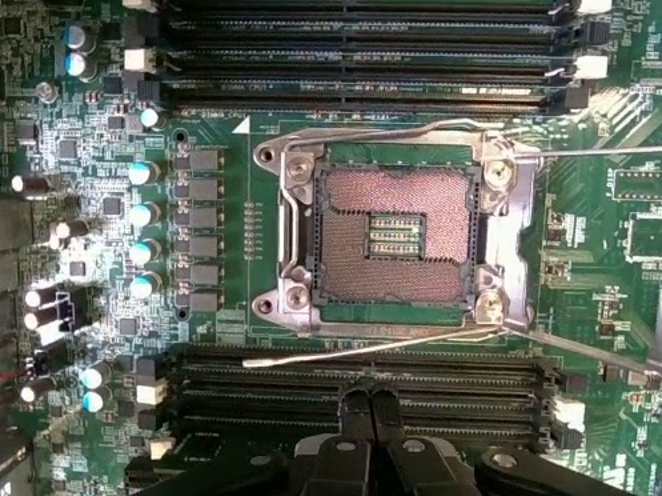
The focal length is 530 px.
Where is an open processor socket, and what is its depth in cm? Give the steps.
Pixel: (392, 236)
Opposite edges: (279, 228), (522, 228)
Size in the image = 522 - 279 = 243 px
Actual size: about 8.4 cm
Distance from the camera = focal length * actual size / size in the image = 530 * 8.4 / 243 = 18.3 cm
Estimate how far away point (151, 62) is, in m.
0.17
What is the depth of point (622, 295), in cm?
18.9
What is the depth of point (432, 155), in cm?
18.6
